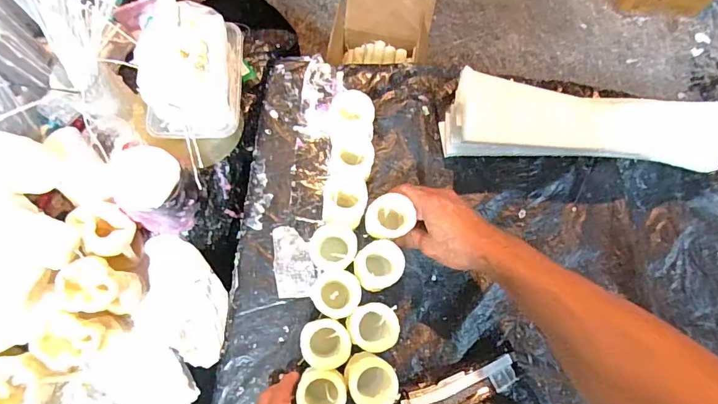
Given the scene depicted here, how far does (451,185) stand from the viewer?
63.7 cm

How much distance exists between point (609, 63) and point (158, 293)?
5.587 ft

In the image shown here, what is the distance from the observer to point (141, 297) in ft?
1.885

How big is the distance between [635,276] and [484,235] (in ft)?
0.928

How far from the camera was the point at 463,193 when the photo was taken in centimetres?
63.8

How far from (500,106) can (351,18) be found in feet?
2.953

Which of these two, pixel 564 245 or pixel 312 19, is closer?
pixel 564 245

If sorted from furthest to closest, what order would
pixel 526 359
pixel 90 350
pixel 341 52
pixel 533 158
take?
pixel 341 52, pixel 533 158, pixel 526 359, pixel 90 350

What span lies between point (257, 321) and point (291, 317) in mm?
44

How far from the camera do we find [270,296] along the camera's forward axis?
59.1 cm

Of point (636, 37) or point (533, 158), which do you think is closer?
point (533, 158)

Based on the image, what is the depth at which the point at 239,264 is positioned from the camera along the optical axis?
601mm

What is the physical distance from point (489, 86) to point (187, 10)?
39.3 centimetres

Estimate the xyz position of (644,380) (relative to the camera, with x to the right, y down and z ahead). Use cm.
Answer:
(21.2, 13.2, 31.9)

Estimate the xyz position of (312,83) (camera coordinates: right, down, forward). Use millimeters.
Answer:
(-72, -183, 673)

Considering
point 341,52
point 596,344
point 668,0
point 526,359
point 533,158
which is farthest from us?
point 668,0

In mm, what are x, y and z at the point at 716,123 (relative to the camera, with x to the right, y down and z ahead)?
(475, -104, 572)

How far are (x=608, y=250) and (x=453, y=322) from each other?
248mm

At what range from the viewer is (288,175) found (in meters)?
0.635

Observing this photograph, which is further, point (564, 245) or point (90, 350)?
point (564, 245)

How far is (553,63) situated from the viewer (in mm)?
1608

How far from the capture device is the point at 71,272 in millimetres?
519

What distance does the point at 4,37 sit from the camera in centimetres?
52.9
